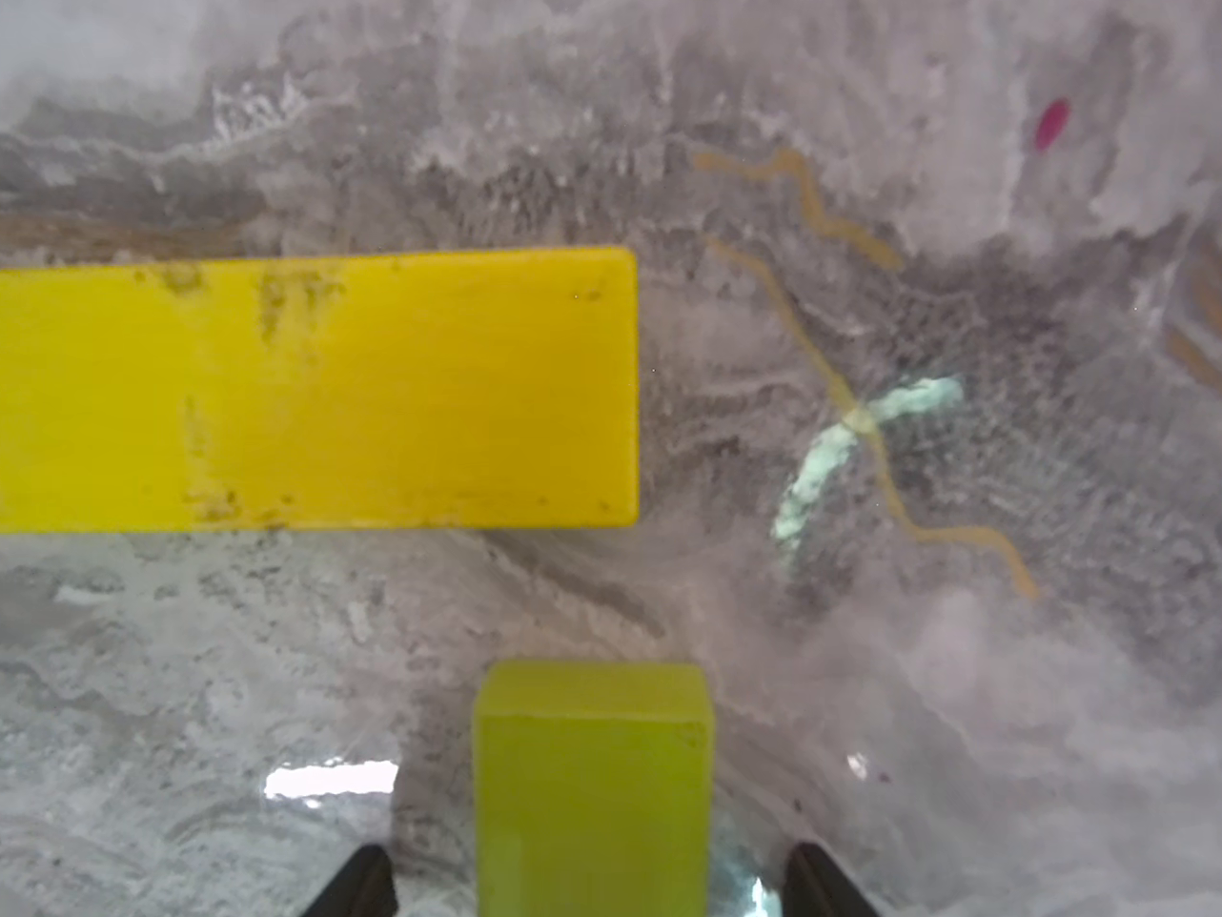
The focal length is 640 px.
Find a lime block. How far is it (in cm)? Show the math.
Position in the image: (592, 769)
Edge pixels: (478, 881), (706, 881)
Size in the image = 706 - 478 = 228 px
Physical size ≈ 2.9 cm
Distance from the camera = focal length · physical size / size in the image = 640 · 2.9 / 228 = 8.1 cm
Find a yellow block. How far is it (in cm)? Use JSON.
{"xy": [258, 388], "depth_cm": 7.2}
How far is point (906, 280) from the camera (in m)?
0.08
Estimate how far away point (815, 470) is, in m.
0.09
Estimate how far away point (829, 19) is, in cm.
7.5
